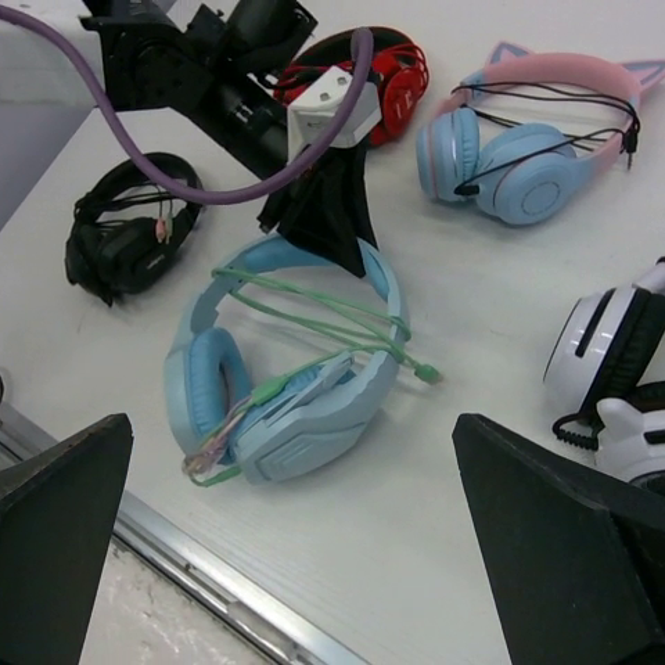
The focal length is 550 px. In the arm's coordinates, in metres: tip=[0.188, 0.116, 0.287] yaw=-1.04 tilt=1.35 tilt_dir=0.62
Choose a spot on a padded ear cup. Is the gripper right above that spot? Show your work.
Padded ear cup: at (522, 193)
Where the gripper would land: (441, 549)
Offset right in the picture ≈ 0.107 m
Offset up in the picture ≈ 0.258 m
Picture right, in the arm's axes = (cos(yaw), sin(yaw)) = (cos(-1.04), sin(-1.04)) = (0.506, -0.862)
Picture up, in the arm's axes = (-sin(yaw), cos(yaw)) = (0.862, 0.506)
Move = offset right · picture right + offset up · picture up = 0.107 · (0.506, -0.862) + 0.258 · (0.862, 0.506) = (0.277, 0.038) m
Target = tip + move = (0.188, 0.116) + (0.277, 0.038) = (0.465, 0.154) m
Length of the move = √(0.277² + 0.038²) = 0.280 m
Lined up (within 0.02 m)? 0.280 ≥ 0.02, so no
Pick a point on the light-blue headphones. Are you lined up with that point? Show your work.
Light-blue headphones: at (280, 428)
Where the gripper would land: (441, 549)
Offset right in the picture ≈ -0.091 m
Offset up in the picture ≈ 0.076 m
Picture right, in the arm's axes = (cos(yaw), sin(yaw)) = (cos(-1.04), sin(-1.04)) = (0.506, -0.862)
Picture up, in the arm's axes = (-sin(yaw), cos(yaw)) = (0.862, 0.506)
Move = offset right · picture right + offset up · picture up = -0.091 · (0.506, -0.862) + 0.076 · (0.862, 0.506) = (0.019, 0.117) m
Target = tip + move = (0.188, 0.116) + (0.019, 0.117) = (0.207, 0.233) m
Length of the move = √(0.019² + 0.117²) = 0.119 m
Lined up (within 0.02 m)? 0.119 ≥ 0.02, so no
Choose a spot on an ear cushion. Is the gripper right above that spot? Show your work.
Ear cushion: at (218, 381)
Where the gripper would land: (441, 549)
Offset right in the picture ≈ -0.151 m
Offset up in the picture ≈ 0.128 m
Picture right, in the arm's axes = (cos(yaw), sin(yaw)) = (cos(-1.04), sin(-1.04)) = (0.506, -0.862)
Picture up, in the arm's axes = (-sin(yaw), cos(yaw)) = (0.862, 0.506)
Move = offset right · picture right + offset up · picture up = -0.151 · (0.506, -0.862) + 0.128 · (0.862, 0.506) = (0.034, 0.195) m
Target = tip + move = (0.188, 0.116) + (0.034, 0.195) = (0.222, 0.311) m
Length of the move = √(0.034² + 0.195²) = 0.198 m
Lined up (within 0.02 m)? 0.198 ≥ 0.02, so no
